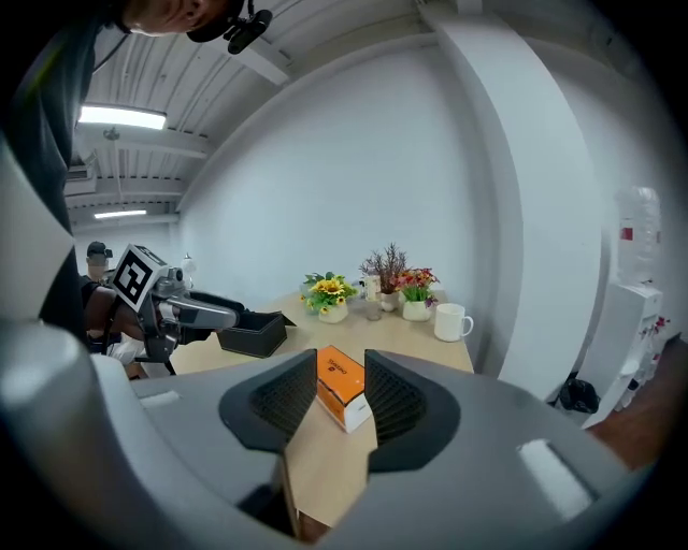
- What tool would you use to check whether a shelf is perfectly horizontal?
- A spirit level
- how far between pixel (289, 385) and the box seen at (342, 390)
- 7.6 inches
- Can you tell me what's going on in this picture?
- A gripper with black fingers reaches toward an orange and white box on a light wooden table, with potted flowers, a mug and an open black box nearby, while another gripper with a square black-and-white marker is at the left.
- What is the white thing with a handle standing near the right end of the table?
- It is a white mug.
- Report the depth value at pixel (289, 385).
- 2.9 inches
